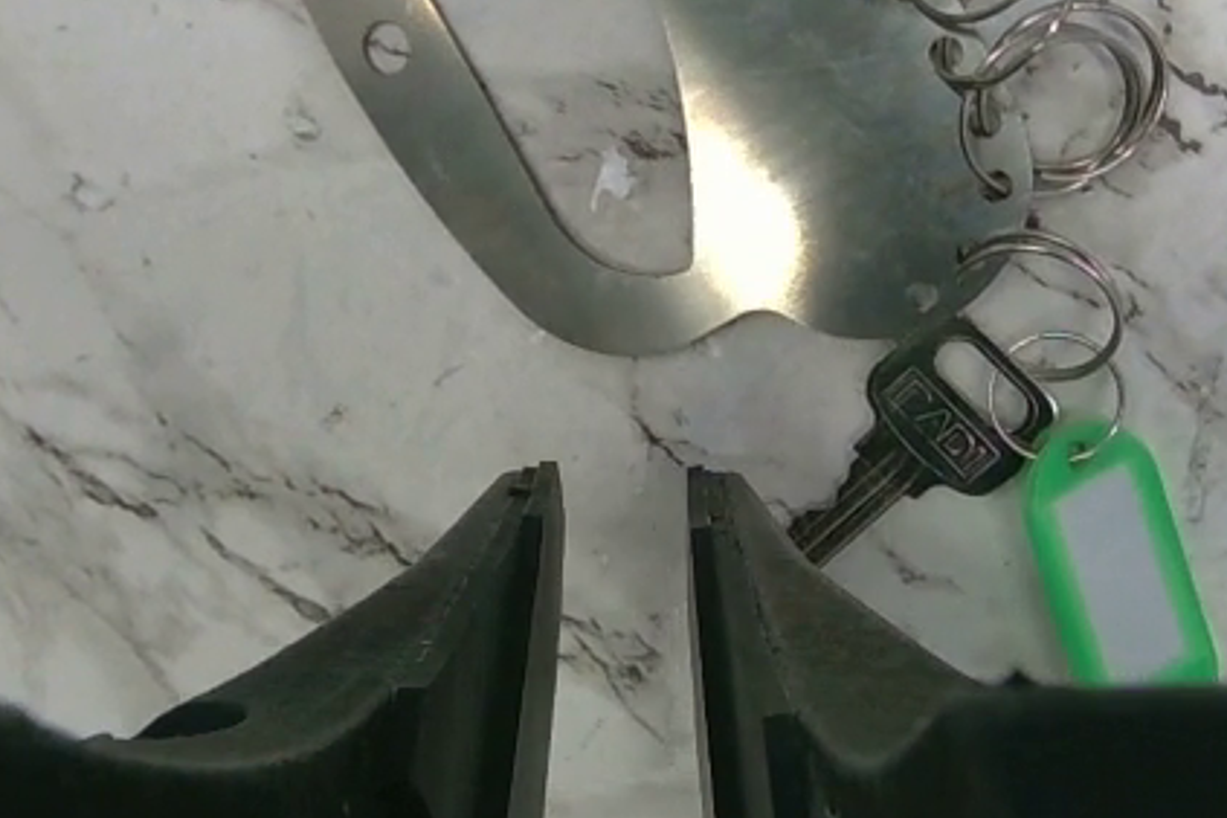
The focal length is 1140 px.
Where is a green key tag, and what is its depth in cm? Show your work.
Position in the image: (1097, 511)
Opposite edges: (1041, 582), (1180, 539)
Size in pixels = sqrt((1180 - 1041)^2 + (582 - 539)^2) = 145 px
True size ≈ 2.0 cm
Depth = focal length * true size / size in pixels = 1140 * 2.0 / 145 = 15.7 cm
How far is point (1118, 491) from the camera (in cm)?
15.8
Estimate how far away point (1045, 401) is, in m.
0.159
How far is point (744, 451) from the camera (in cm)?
17.3
